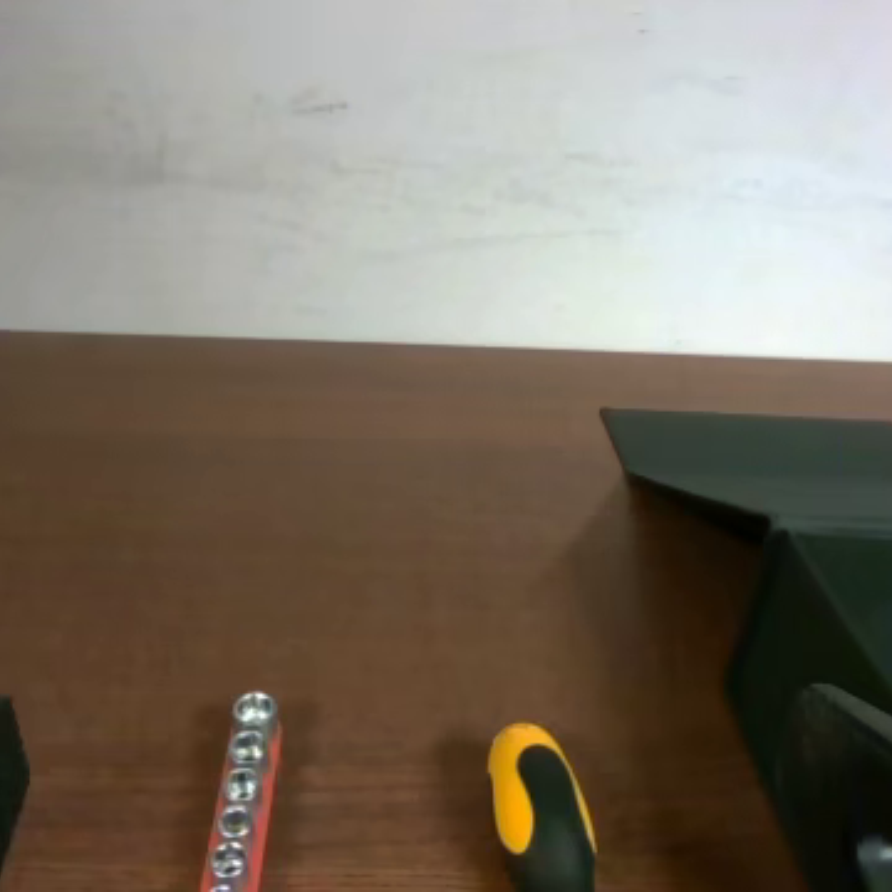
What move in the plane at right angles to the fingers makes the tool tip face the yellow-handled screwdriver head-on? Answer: 4.1 cm right / 13.4 cm down
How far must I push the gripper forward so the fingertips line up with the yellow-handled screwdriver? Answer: 10.1 cm
